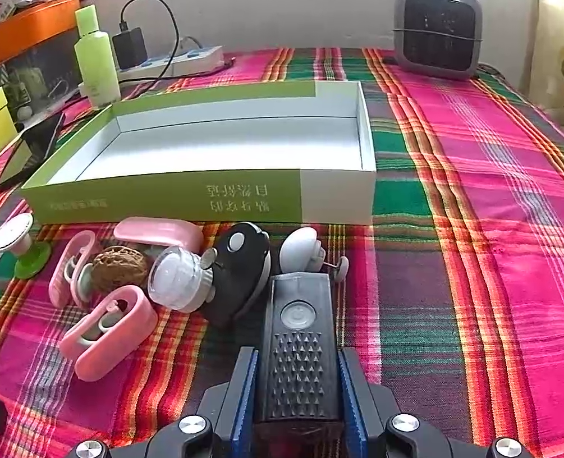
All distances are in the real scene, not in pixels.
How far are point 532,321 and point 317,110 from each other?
23.4 centimetres

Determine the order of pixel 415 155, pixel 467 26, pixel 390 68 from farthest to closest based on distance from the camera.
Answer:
pixel 390 68
pixel 467 26
pixel 415 155

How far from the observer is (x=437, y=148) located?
24.8 cm

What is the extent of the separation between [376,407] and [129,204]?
0.584ft

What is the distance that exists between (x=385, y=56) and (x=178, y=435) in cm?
56.2

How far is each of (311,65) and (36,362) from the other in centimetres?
46.1

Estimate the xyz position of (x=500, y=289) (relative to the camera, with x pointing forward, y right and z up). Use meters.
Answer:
(0.145, 0.108, -0.027)

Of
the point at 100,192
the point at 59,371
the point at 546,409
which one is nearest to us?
the point at 546,409

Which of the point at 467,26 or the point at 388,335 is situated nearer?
the point at 388,335

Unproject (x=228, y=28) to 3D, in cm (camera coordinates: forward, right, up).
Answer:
(60.2, -10.7, 40.2)

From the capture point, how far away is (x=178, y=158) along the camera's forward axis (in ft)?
0.865

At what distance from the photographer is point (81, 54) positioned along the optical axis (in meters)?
0.366

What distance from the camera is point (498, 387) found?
0.109 metres

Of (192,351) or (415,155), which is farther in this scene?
(415,155)

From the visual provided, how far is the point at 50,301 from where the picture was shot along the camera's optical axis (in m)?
0.167

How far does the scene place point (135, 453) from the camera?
6.5cm

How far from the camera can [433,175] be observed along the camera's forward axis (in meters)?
0.219

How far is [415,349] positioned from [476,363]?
0.028m

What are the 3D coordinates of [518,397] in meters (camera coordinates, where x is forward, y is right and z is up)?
(0.104, 0.097, -0.065)

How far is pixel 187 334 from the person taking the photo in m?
0.144

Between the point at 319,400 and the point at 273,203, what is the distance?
11.2 centimetres

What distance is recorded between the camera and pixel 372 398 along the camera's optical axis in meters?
0.081

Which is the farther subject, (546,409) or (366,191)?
(366,191)
